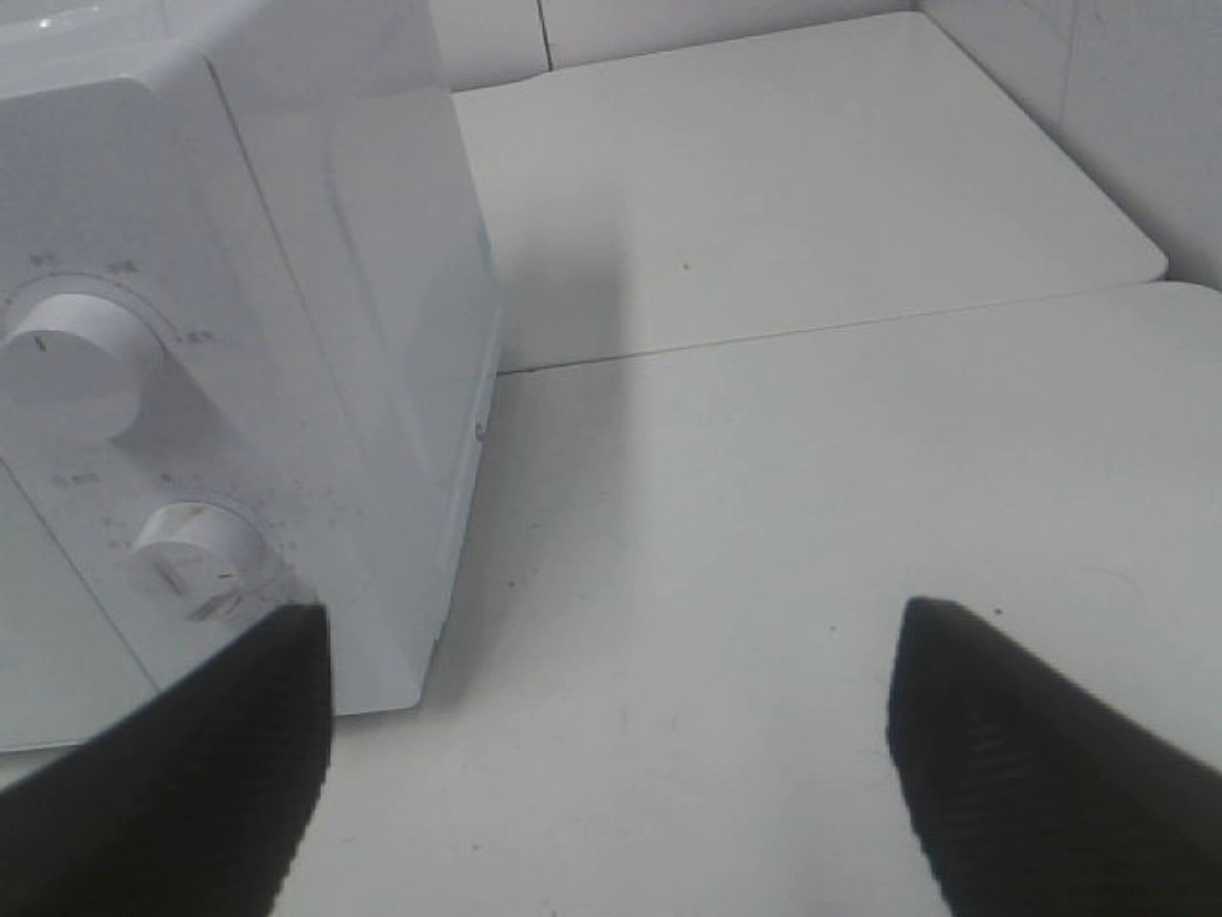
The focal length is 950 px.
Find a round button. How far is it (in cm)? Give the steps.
Pixel: (79, 362)
Endpoints: (47, 428), (107, 299)
Apparent size = sqrt((107 - 47)**2 + (428 - 299)**2) = 142 px
True size ~ 3.9 cm
Distance from the camera = focal length * true size / apparent size = 950 * 3.9 / 142 = 26.1 cm
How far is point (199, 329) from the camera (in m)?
0.26
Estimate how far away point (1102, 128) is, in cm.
62.2
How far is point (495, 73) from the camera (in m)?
1.00
